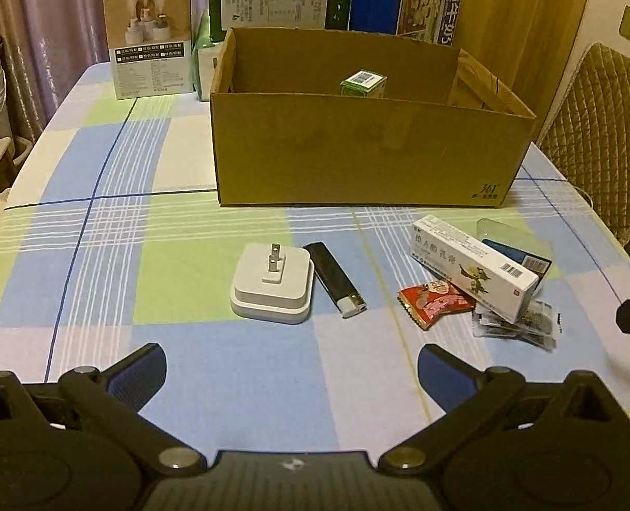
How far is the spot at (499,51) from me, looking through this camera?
82.0 cm.
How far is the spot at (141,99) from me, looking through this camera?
54.6 cm.
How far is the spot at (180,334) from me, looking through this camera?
29.2 cm.
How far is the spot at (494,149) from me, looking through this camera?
37.5 cm.
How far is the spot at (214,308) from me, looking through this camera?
31.3 cm.
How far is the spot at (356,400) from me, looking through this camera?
27.1 cm.
